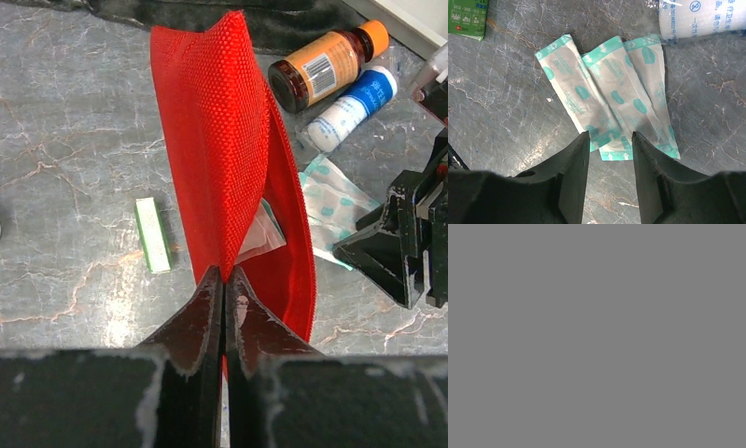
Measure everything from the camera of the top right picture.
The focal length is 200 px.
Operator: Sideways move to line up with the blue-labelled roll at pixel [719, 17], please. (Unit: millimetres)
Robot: 51 mm to the right
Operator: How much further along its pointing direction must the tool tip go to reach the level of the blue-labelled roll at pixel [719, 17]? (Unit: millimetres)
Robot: 12 mm
